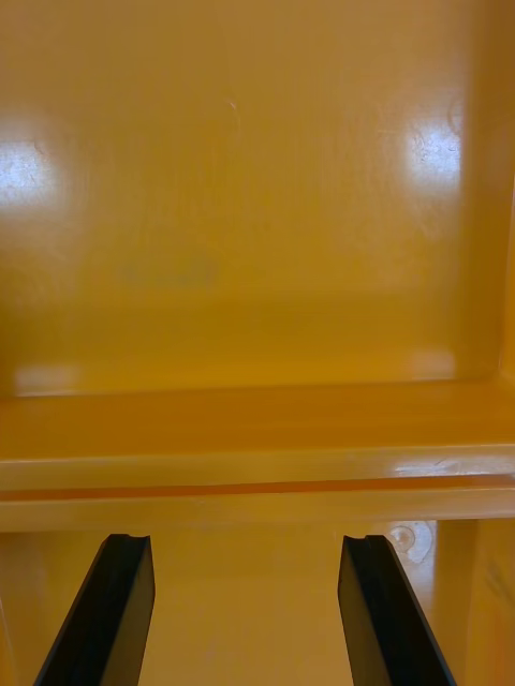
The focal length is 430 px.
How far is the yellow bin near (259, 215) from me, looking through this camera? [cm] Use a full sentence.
The yellow bin near (259, 215) appears at a camera distance of 21.5 centimeters.
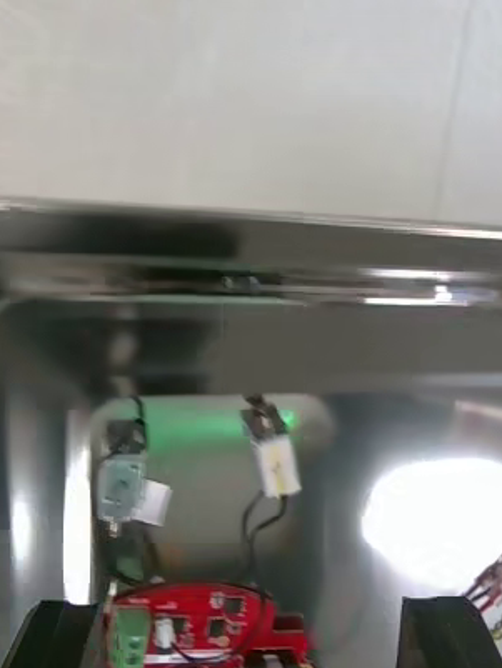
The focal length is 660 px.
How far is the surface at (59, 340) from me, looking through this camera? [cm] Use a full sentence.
The surface at (59, 340) appears at a camera distance of 17.6 centimeters.
